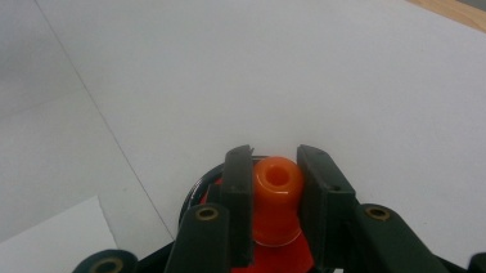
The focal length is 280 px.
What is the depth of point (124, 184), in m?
0.143
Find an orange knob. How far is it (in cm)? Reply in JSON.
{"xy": [278, 174], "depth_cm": 9.6}
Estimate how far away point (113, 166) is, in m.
0.150
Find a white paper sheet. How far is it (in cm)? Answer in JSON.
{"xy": [26, 267], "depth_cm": 11.8}
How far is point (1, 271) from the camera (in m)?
0.116
